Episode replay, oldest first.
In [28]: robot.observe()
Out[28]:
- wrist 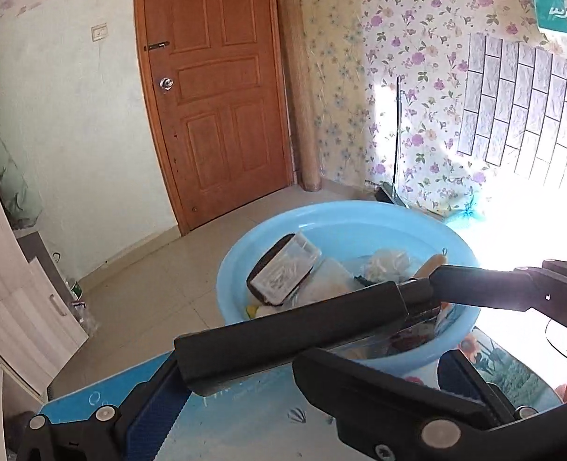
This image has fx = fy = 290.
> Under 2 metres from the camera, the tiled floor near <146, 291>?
yes
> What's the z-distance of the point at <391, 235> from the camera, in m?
0.34 metres
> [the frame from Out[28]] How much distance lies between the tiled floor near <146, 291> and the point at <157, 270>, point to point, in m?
0.15 metres
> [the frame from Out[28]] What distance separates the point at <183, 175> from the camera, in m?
1.56 metres
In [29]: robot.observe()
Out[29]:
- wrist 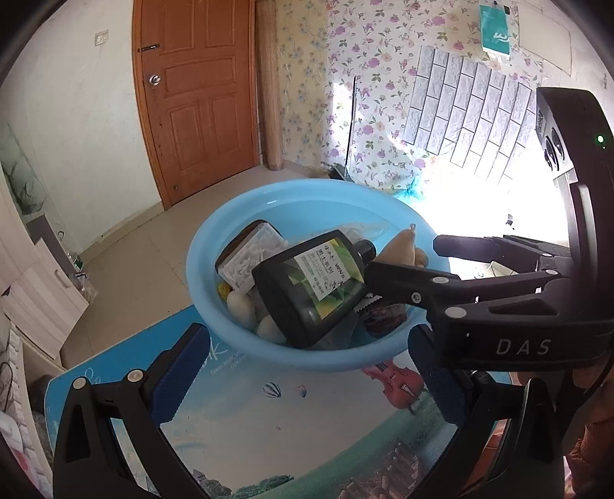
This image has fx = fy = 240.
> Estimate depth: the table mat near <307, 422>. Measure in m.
0.18 metres
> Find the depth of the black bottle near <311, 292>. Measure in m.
0.15 metres
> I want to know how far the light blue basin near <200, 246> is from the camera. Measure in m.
0.21 metres
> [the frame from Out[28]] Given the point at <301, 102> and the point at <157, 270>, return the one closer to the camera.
the point at <157, 270>
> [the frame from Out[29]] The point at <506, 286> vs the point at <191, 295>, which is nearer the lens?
the point at <506, 286>
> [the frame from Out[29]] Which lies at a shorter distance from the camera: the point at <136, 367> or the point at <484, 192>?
the point at <136, 367>
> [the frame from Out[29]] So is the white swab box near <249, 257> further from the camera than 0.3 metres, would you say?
no
